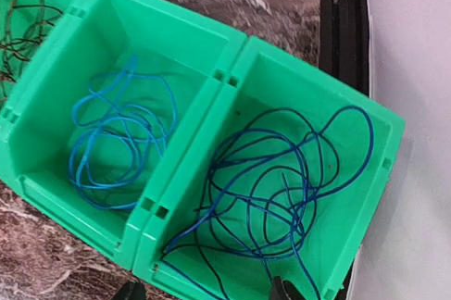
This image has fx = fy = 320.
To center on the green plastic bin seen at 120,23, the arm must translate left.
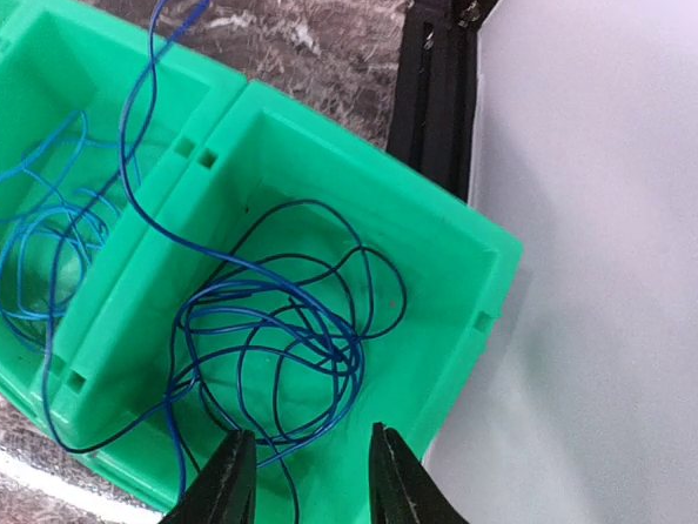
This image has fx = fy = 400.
To center on the green plastic bin seen at 270,153, the arm must translate left.
